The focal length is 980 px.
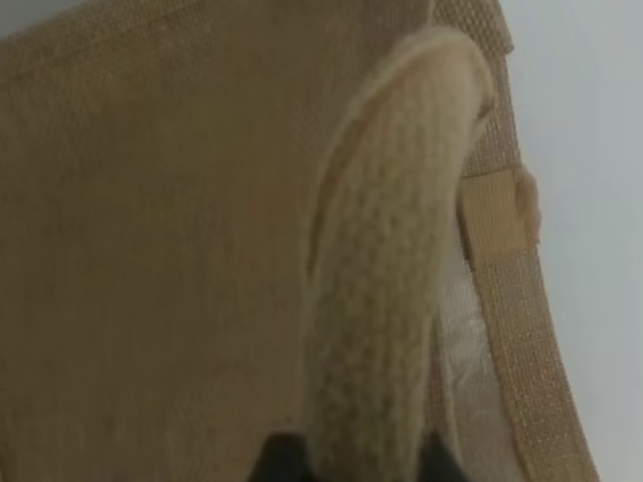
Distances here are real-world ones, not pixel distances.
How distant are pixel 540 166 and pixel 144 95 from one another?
170mm

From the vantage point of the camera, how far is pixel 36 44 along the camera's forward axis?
395 millimetres

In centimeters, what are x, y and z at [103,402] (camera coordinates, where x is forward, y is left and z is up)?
(38.7, 8.6, -6.4)

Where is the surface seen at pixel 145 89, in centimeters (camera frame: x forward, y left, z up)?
(38.3, 6.8, 5.9)

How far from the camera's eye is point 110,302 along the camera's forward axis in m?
0.39

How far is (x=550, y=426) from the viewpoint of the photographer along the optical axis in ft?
1.31

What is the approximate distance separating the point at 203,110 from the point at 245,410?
115 millimetres

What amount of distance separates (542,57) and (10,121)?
0.742ft

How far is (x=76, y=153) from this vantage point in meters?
0.39

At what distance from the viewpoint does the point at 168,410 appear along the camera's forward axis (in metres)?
0.38

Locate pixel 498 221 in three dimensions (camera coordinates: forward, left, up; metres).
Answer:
(0.406, -0.073, 0.008)

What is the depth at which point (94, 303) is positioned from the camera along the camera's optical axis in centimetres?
38.9

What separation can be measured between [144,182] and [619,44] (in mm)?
215

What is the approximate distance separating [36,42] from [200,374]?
14.9cm

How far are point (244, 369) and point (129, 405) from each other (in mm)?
50

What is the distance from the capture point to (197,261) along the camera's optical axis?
376 mm

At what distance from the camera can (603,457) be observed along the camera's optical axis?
40.8 cm

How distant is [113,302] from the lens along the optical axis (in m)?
0.39
